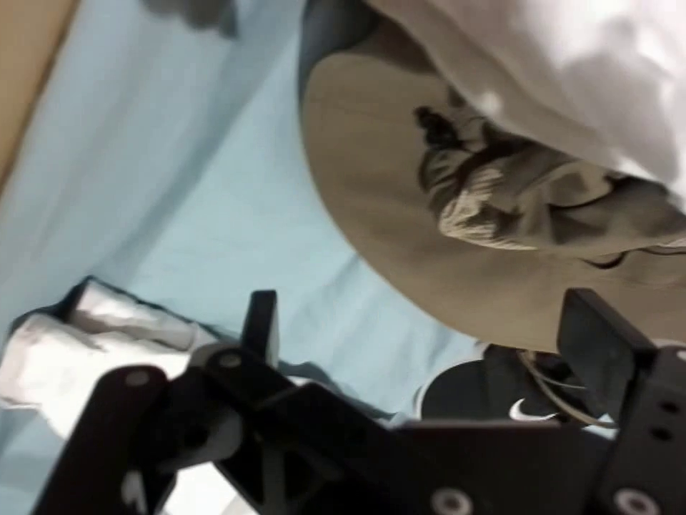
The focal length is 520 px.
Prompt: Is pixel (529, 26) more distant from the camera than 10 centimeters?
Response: Yes.

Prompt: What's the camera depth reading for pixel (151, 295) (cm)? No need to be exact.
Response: 41 centimeters.

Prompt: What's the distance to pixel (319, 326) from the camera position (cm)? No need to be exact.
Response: 43 centimeters.

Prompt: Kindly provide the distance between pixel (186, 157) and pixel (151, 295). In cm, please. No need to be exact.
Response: 13 centimeters.

